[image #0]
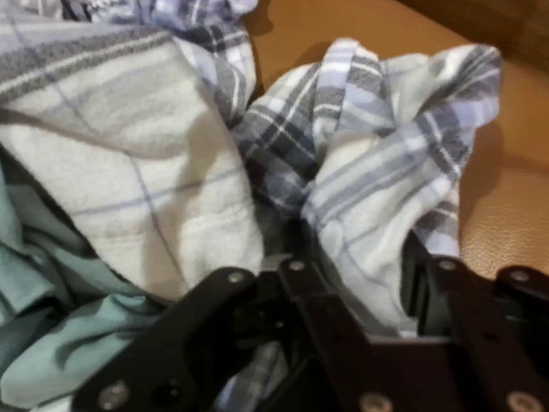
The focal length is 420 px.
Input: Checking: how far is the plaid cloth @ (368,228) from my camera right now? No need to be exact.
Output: 140 millimeters
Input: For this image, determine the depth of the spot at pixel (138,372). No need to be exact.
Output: 84 millimeters
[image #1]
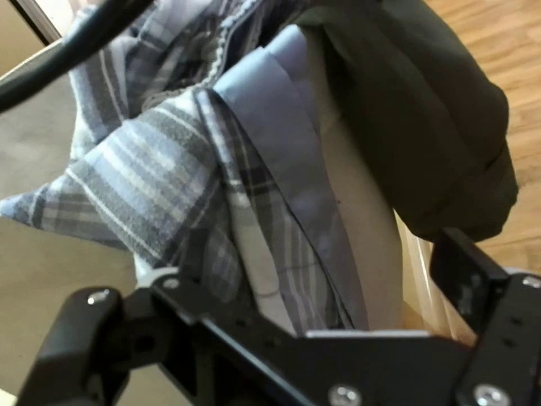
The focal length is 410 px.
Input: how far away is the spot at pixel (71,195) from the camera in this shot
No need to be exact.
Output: 182 millimeters
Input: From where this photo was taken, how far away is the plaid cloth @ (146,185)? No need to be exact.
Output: 174 millimeters
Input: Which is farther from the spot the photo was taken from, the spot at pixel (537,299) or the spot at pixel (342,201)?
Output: the spot at pixel (342,201)
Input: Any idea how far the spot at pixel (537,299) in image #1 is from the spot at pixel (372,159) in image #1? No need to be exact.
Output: 173 millimeters
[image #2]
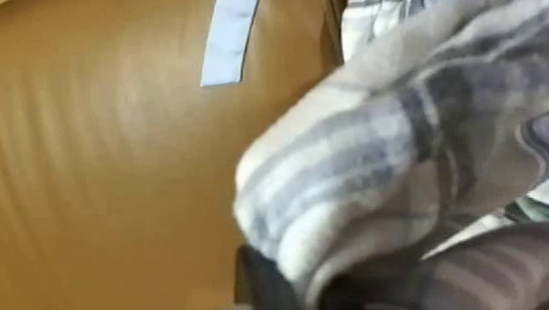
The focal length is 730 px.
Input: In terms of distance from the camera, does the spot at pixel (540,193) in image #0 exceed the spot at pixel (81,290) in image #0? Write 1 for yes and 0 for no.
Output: 1
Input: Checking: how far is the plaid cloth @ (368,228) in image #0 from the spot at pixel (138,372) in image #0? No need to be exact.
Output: 85 millimeters
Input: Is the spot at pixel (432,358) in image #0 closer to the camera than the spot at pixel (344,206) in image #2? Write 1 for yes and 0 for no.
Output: 1
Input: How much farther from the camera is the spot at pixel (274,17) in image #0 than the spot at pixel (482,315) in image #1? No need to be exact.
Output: 84 millimeters
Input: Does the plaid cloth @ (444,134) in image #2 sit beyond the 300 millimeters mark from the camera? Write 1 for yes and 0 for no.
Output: 0
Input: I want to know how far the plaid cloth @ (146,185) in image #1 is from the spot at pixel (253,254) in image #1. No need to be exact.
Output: 56 millimeters
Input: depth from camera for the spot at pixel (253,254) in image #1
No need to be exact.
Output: 187 millimeters
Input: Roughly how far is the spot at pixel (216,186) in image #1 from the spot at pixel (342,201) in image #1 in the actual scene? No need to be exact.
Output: 112 millimeters
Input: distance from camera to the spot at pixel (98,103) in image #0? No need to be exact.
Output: 130 millimeters
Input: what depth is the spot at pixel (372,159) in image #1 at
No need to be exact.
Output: 275 millimeters
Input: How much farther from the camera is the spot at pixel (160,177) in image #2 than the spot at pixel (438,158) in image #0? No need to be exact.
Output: 492 millimeters
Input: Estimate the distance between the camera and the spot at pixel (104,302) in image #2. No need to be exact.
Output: 725 millimeters
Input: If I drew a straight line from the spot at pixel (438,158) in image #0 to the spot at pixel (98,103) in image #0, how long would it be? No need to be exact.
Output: 111 millimeters
